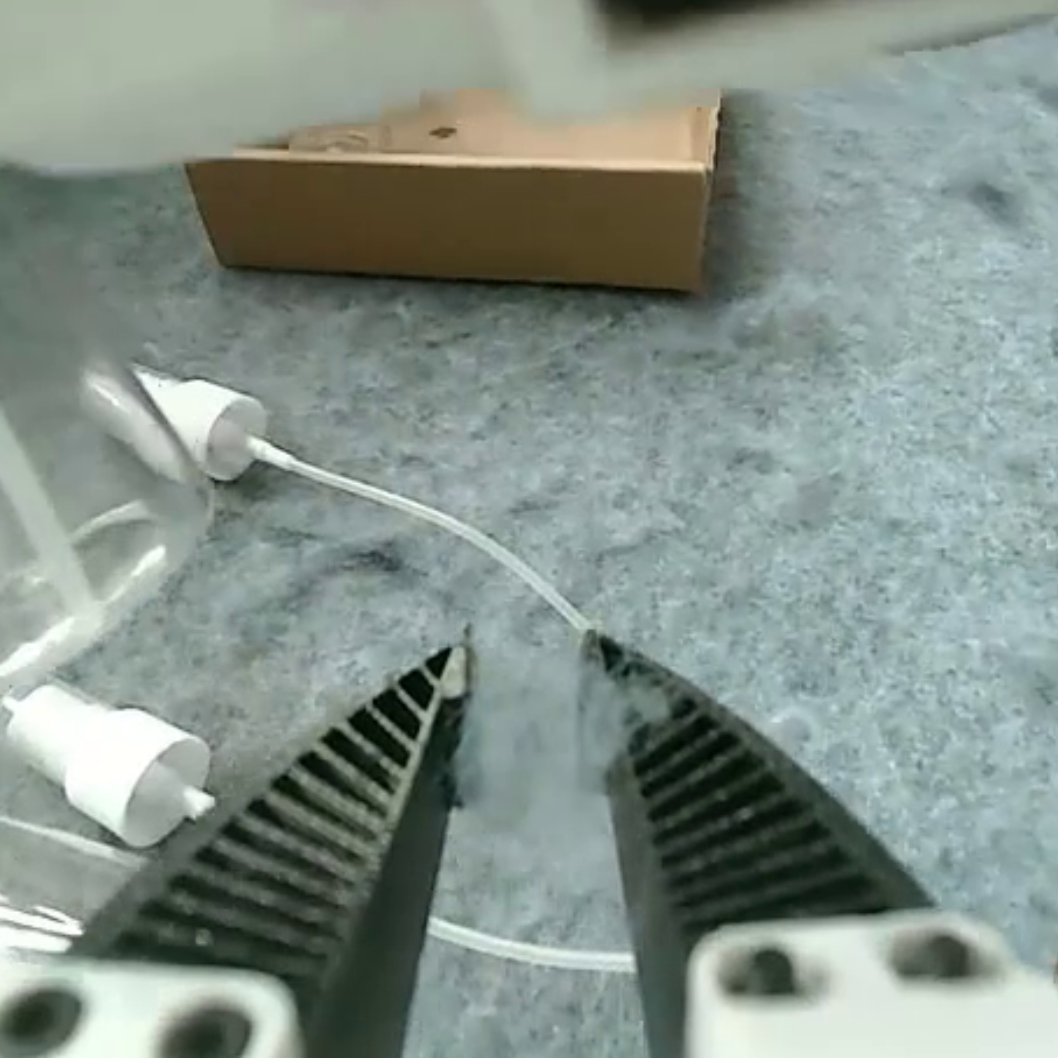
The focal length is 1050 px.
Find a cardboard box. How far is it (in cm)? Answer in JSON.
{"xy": [450, 185], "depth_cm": 29.7}
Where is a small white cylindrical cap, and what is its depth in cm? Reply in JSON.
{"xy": [129, 767], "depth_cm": 20.3}
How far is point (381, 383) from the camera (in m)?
0.298
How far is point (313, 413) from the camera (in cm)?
29.1
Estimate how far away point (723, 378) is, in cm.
29.5
